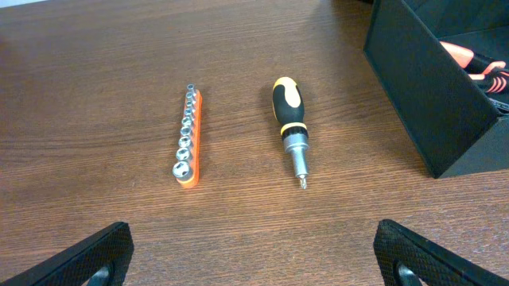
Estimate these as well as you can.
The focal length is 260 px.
Estimate how far the yellow-and-black screwdriver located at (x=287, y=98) sits to the left or right of the gripper tips.
right by 1.2 inches
How far ahead along the tool axis is the yellow-and-black screwdriver from the TCP?
roughly 6.7 inches
